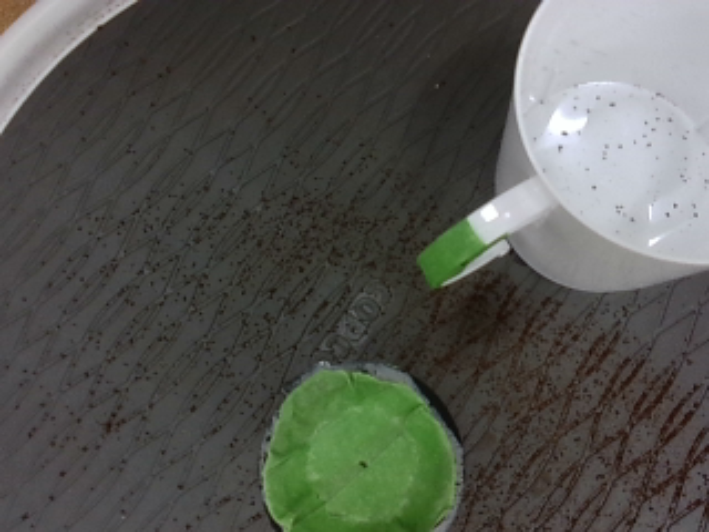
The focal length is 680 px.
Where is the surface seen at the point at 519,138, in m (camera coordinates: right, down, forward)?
(0.033, -0.027, 0.146)

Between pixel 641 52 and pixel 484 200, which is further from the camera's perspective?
pixel 484 200

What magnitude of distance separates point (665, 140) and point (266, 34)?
5.31 inches

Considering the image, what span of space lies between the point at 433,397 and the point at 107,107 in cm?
14.9

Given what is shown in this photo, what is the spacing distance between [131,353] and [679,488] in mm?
172

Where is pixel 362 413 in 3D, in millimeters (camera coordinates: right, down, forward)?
(-1, 39, 180)

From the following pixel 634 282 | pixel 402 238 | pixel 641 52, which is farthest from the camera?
pixel 402 238

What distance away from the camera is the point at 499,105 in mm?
228

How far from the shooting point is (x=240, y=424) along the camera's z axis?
8.36 inches

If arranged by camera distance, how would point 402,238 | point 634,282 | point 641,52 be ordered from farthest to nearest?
point 402,238 > point 641,52 > point 634,282

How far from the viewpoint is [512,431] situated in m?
0.21

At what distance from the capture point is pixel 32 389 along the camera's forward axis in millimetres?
216

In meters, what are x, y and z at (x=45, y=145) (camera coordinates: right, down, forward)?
(-0.108, -0.040, 0.230)

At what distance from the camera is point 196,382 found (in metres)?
0.21

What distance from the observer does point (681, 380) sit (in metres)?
0.21

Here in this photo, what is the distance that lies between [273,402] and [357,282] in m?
0.05

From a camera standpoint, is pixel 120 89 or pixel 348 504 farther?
pixel 120 89

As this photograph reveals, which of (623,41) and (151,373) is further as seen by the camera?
(151,373)

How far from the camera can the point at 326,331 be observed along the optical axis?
0.22 metres

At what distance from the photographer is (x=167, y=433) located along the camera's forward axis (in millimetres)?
212

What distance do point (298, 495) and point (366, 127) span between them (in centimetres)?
12.0

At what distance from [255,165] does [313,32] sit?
0.05 m

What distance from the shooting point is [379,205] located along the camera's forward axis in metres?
0.22
